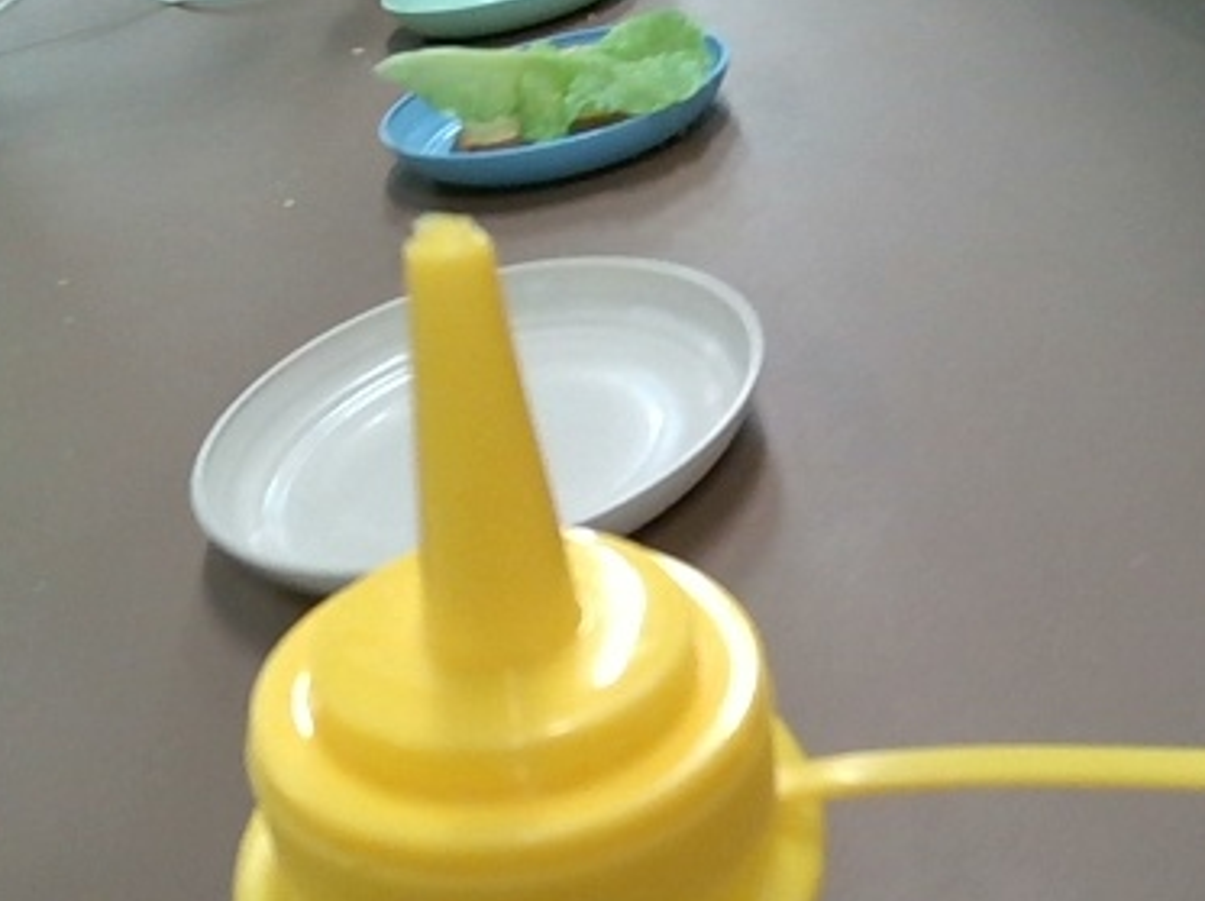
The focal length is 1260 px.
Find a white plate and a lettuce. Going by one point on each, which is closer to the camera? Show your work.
White plate: pixel (638, 350), depth ≈ 46.9 cm
Lettuce: pixel (537, 92), depth ≈ 64.9 cm
Depths: 46.9 < 64.9
Closer: white plate
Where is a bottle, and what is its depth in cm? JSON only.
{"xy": [531, 876], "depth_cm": 8.0}
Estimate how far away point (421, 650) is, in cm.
8.6
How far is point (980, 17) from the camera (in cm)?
73.6
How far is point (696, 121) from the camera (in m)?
0.682
